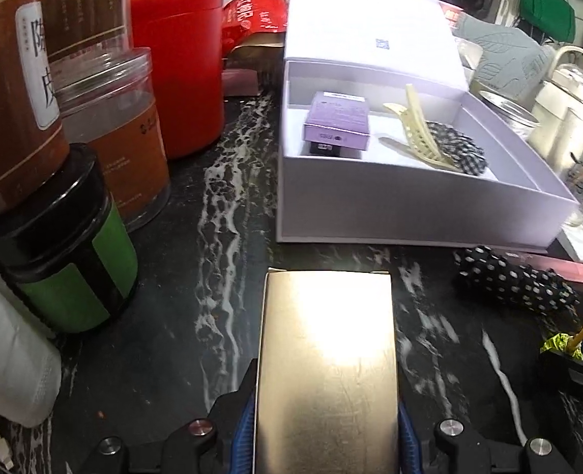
**what is distance of point column 322, row 65 to the camera
(Unit: inches) No need to be exact.**
12 inches.

**Estimate the distance between the camera and point column 278, row 48. (Unit: inches) No need to be exact.**
13 inches.

**From where this photo was taken, how far away is point column 355, row 109 (inches)? No need to be exact.**
10 inches.

**What's the camera's distance to point column 184, row 197 (inches)? No need to be exact.**
9 inches.

**Compute the norm of the vector from point column 184, row 197 to point column 84, row 388. (Unit: inches) No need to be exact.**
6 inches.

**Calculate the distance from point column 241, row 260 to point column 355, row 109. (Unit: inches) No need to be exact.**
7 inches.

**need distance point column 322, row 65 to point column 419, row 448
(Unit: inches) No need to be exact.**
13 inches.

**Please report the distance between the lens and point column 241, row 260. (Unit: inches) No need to be exact.**
7 inches.

